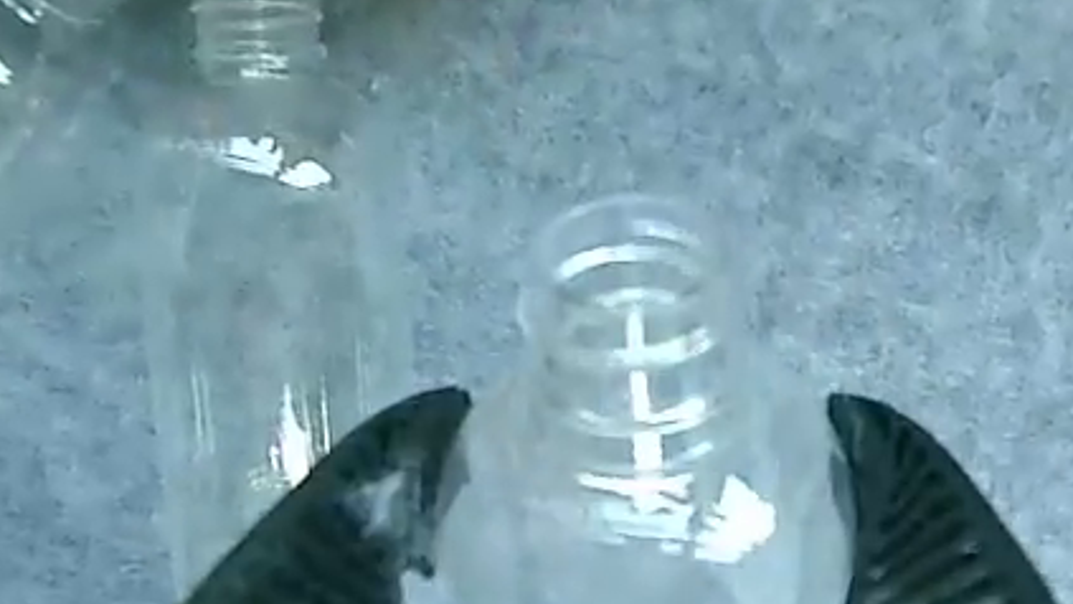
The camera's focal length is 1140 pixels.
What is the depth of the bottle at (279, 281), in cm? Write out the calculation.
Physical span ~ 4.6 cm
Endpoints: (147, 289), (403, 274)
Span in pixels = sqrt((403 - 147)**2 + (289 - 274)**2) = 256 px
Distance = focal length * physical span / span in pixels = 1140 * 4.6 / 256 = 20.5 cm
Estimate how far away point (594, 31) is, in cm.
19.8
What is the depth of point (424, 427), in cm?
11.5
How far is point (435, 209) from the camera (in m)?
0.206
